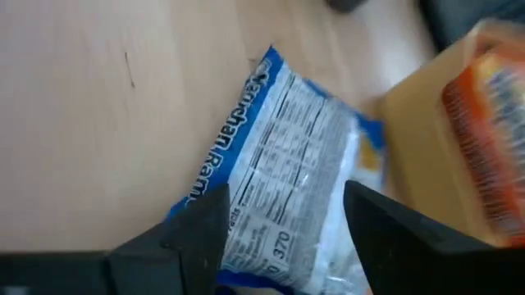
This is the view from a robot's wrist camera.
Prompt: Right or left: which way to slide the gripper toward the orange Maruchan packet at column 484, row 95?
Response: right

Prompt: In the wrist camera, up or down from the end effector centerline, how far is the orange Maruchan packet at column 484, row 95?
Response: 27 mm up

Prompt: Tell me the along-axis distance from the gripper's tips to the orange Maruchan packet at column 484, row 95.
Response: roughly 77 mm

